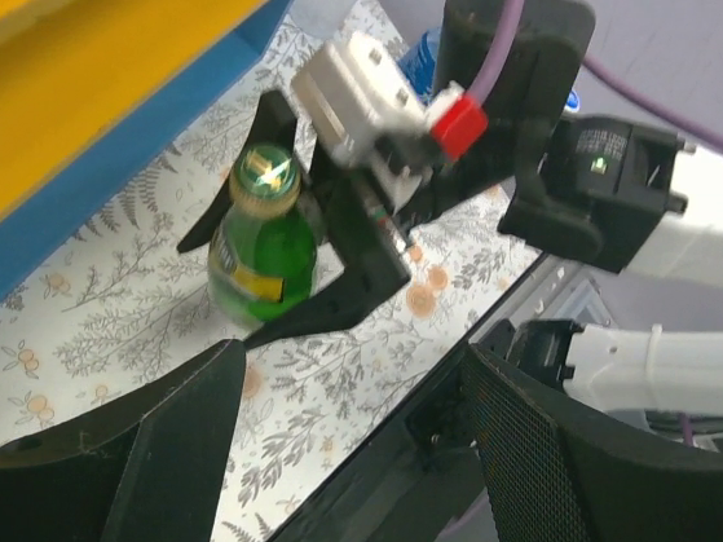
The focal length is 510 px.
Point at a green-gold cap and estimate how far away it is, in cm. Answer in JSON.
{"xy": [265, 177], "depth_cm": 20.0}
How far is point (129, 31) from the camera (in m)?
0.323
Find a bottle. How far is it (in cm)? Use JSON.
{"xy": [263, 247], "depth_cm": 24.9}
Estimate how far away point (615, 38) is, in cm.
54.5
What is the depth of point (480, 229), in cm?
64.9
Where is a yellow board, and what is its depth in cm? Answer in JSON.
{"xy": [56, 57], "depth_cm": 29.5}
